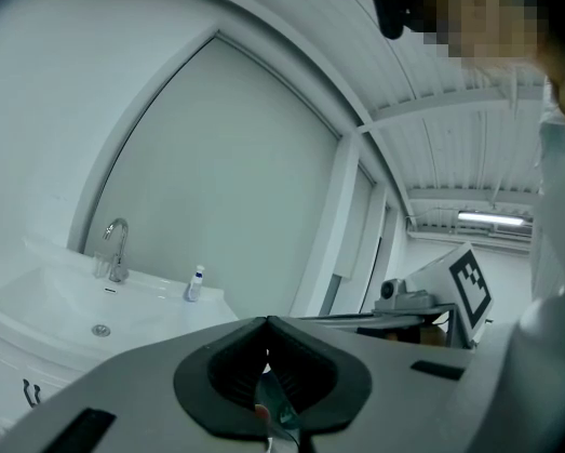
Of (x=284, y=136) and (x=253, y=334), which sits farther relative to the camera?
(x=284, y=136)

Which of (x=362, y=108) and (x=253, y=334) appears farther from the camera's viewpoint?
(x=362, y=108)

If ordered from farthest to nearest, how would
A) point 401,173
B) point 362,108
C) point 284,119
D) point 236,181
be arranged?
point 401,173
point 362,108
point 284,119
point 236,181

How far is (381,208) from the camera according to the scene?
2.134 m

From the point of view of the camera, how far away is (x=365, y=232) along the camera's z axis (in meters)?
2.152

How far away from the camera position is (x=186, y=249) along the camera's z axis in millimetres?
790

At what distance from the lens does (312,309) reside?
1297 mm

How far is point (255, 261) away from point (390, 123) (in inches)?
73.01

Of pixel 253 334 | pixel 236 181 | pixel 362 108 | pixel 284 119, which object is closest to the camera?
pixel 253 334

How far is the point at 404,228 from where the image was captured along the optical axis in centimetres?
303.0

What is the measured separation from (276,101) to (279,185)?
700 mm

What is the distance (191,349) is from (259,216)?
3.419 feet

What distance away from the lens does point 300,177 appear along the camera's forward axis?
132.0 cm

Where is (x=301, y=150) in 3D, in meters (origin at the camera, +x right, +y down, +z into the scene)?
(0.169, -0.635, 1.323)

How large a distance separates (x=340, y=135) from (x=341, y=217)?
94.9 cm

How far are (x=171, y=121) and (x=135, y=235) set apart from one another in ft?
2.116

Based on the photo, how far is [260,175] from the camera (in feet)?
3.541

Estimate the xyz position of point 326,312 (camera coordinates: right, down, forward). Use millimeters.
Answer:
(615, 1147, 1991)

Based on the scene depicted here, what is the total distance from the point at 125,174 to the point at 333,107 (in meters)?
1.719

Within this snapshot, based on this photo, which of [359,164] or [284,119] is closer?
[284,119]

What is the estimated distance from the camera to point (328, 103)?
1.347 m

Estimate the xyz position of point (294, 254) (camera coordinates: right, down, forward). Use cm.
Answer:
(9.8, 22.6, 130.4)

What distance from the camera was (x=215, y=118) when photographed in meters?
0.864
